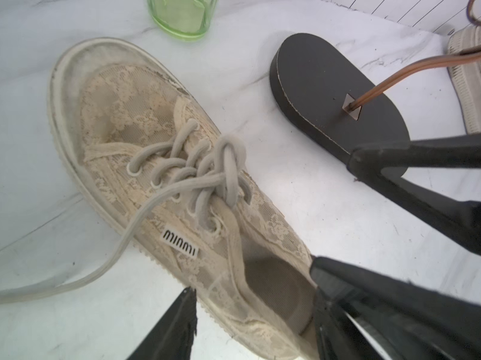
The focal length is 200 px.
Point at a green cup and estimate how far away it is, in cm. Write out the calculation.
Position in the image: (182, 16)
Edges: (154, 20), (210, 20)
Span in the image = 210 - 154 = 56 px
True span: about 5.3 cm
Depth = focal length * true span / span in the image = 200 * 5.3 / 56 = 18.9 cm
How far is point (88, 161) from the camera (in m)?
0.12
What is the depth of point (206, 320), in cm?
15.9
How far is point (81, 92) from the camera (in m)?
0.12
